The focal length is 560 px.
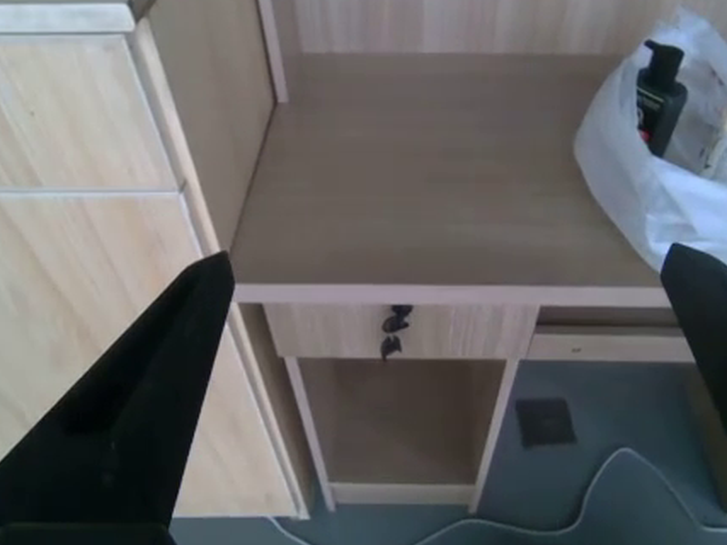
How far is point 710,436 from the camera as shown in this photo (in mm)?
1037

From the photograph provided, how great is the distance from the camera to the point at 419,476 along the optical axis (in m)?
0.938

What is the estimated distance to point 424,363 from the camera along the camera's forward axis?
3.527 ft

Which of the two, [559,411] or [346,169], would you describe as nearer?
[346,169]

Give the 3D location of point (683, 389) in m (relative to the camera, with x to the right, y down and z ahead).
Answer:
(0.669, 0.244, 1.124)

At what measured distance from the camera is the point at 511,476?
3.372ft

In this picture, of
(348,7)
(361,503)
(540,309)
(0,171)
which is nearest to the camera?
(0,171)

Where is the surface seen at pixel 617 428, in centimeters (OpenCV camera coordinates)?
(50.4, 31.0, 107.5)

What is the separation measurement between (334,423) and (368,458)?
0.287ft

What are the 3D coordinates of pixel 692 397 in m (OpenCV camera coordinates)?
(0.674, 0.257, 1.102)

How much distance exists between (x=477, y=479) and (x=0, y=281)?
2.307 feet

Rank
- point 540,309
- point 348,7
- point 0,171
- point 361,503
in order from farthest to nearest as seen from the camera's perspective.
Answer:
point 361,503, point 348,7, point 540,309, point 0,171

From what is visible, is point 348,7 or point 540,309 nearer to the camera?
point 540,309

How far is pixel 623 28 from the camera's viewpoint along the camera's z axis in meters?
0.747

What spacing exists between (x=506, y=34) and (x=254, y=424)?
62.0 cm

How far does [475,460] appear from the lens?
35.56 inches

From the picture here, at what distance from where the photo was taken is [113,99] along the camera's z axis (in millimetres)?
403

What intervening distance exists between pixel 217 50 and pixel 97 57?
0.493 feet

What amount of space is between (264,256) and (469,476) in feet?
1.939

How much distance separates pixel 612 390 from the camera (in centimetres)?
112.4

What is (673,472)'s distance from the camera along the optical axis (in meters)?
1.025

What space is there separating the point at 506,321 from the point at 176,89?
376 mm

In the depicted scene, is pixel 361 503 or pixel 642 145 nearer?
pixel 642 145
